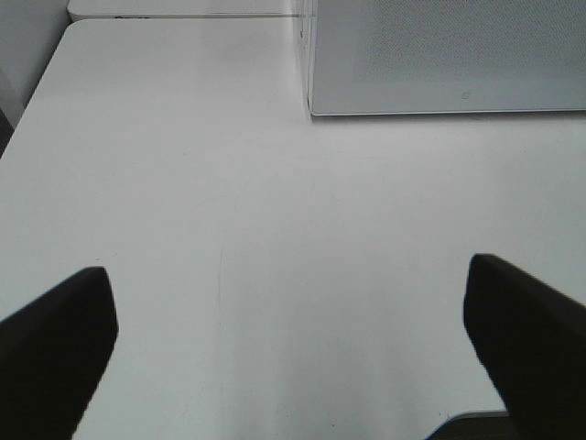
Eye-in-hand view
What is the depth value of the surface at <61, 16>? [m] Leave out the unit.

0.688

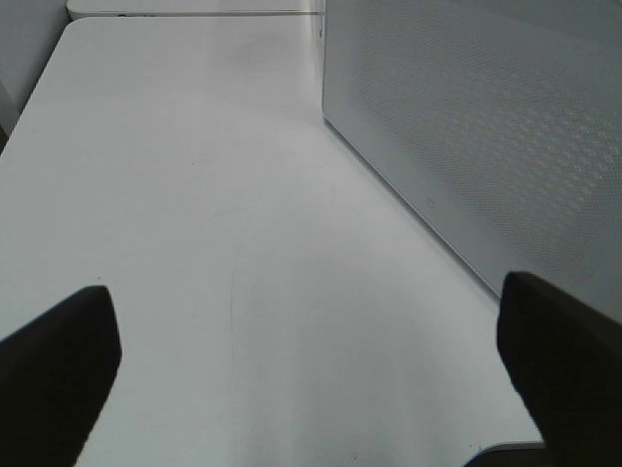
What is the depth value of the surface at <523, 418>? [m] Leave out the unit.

0.347

